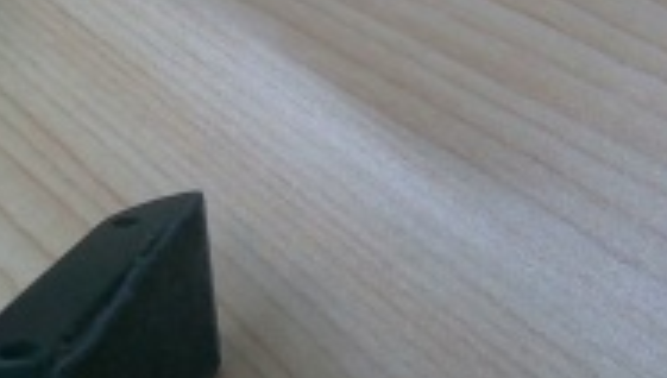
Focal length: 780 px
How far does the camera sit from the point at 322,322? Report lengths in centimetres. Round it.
about 11 centimetres

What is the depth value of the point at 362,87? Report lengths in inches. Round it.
about 5 inches

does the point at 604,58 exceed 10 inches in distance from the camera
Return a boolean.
false

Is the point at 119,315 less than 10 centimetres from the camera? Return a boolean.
true

